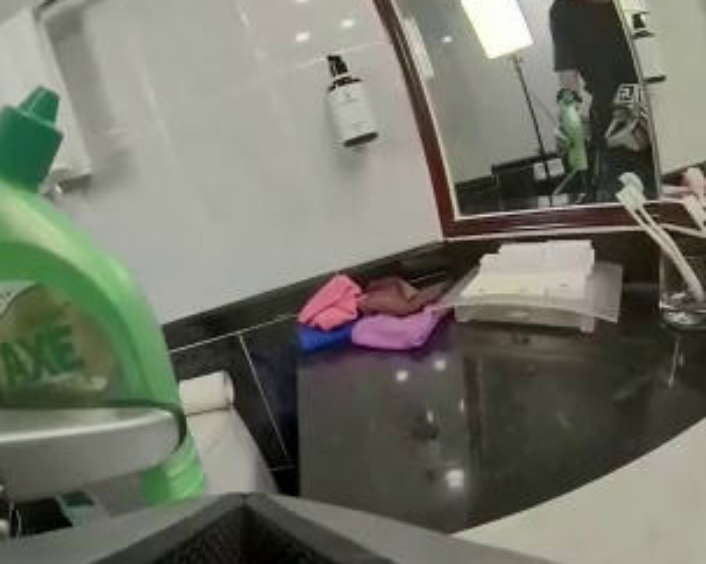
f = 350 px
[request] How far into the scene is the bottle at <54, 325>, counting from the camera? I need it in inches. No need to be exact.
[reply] 4 inches
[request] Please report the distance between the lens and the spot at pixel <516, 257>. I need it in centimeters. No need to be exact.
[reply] 62 centimeters
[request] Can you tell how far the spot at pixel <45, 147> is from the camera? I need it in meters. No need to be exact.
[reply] 0.09 meters
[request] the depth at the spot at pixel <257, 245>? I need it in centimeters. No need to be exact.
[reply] 70 centimeters
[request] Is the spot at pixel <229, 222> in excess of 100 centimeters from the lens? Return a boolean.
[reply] false
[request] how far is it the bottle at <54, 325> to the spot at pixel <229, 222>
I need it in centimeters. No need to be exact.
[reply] 62 centimeters
